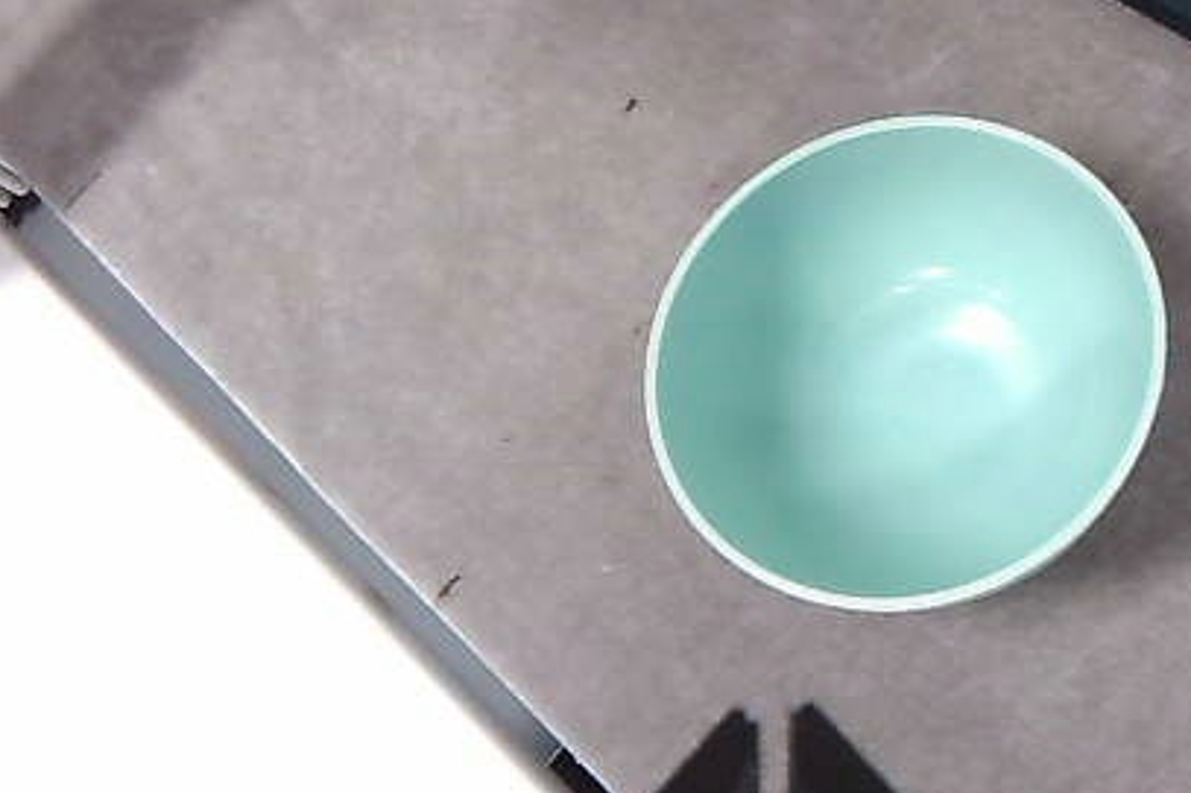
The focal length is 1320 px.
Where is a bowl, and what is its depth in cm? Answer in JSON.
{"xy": [911, 358], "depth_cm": 35.6}
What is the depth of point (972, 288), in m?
0.351
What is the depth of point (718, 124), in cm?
40.1
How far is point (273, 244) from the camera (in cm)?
44.0
